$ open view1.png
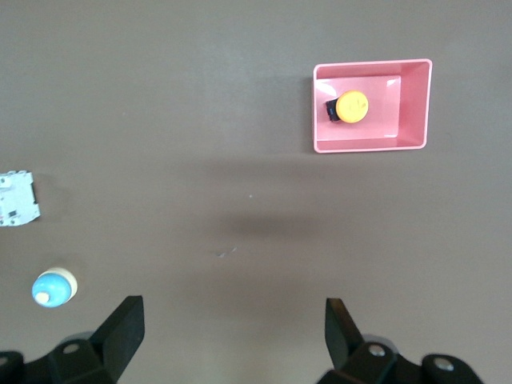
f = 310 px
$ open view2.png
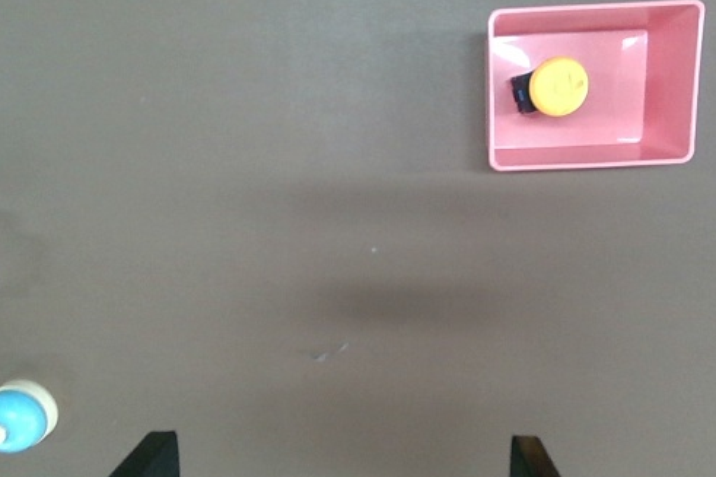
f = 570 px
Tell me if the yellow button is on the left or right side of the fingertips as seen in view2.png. Right.
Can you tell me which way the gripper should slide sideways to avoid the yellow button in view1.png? Left.
